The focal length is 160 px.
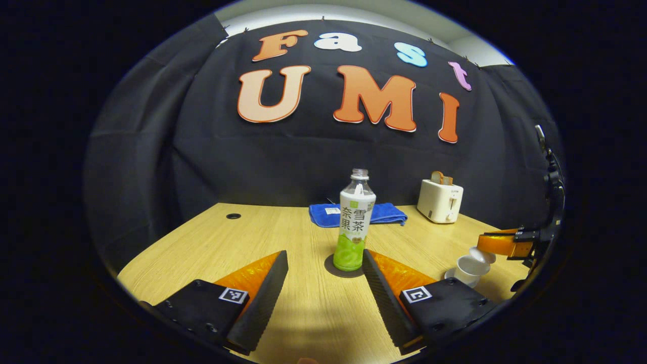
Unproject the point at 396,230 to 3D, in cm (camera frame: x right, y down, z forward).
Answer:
(25.5, 17.8, 52.1)

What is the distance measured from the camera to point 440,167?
2.374 ft

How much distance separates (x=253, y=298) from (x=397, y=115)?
0.810 metres

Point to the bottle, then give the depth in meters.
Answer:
(355, 222), 0.264 meters

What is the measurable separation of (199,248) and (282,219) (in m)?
0.324

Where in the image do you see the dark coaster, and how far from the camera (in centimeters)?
[329,268], 31.9 centimeters

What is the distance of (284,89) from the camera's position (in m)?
0.531

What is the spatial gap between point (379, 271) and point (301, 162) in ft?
1.880

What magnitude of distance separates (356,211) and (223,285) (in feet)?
0.727

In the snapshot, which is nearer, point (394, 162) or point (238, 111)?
point (238, 111)

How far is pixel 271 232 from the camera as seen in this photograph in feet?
1.541

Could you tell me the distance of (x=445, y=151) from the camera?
699 mm

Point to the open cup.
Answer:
[470, 269]

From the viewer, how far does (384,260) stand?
0.398 feet

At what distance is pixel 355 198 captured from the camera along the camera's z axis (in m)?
0.253

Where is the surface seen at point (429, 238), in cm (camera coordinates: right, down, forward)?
(36.6, 20.6, 45.5)

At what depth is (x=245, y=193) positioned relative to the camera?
631 millimetres

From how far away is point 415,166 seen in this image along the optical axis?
0.707 meters

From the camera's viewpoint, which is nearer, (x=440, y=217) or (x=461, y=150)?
(x=440, y=217)
